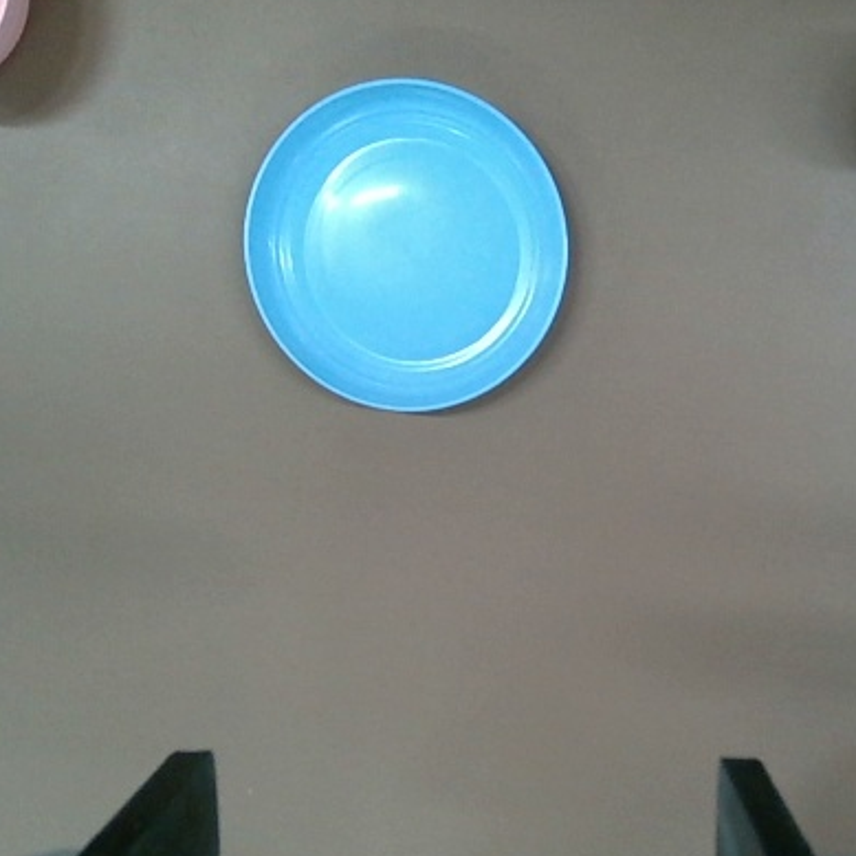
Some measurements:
Seen from the wrist camera, the blue plate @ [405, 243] is offset from the fingertips by seven centimetres to the left.
The TCP, moving up or down in the tool frame to center on the blue plate, needs to go sixteen centimetres up.
